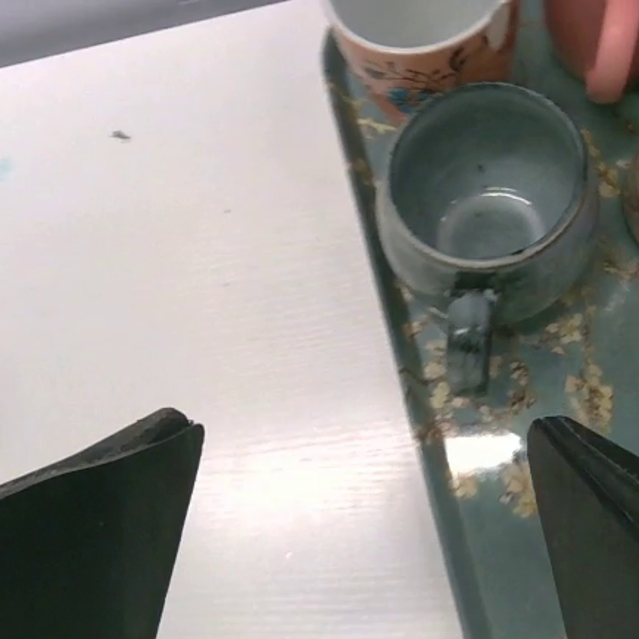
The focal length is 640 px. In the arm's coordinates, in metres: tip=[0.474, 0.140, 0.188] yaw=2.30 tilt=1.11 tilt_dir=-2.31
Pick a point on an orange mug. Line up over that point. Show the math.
Orange mug: at (613, 33)
Where the gripper would land: (434, 460)
Offset right in the image ≈ 0.082 m
Offset up in the image ≈ 0.159 m
Image right, in the arm's axes = (cos(yaw), sin(yaw)) = (cos(2.30), sin(2.30)) = (-0.666, 0.746)
Image up, in the arm's axes = (-sin(yaw), cos(yaw)) = (-0.746, -0.666)
Move = offset right × image right + offset up × image up = 0.082 × (-0.666, 0.746) + 0.159 × (-0.746, -0.666) = (-0.173, -0.045) m
New position = tip + move = (0.474, 0.140) + (-0.173, -0.045) = (0.301, 0.095) m
Length of the move = √((-0.173)² + (-0.045)²) = 0.179 m
Lined up before moving (within 0.02 m)? 0.179 ≥ 0.02, so no
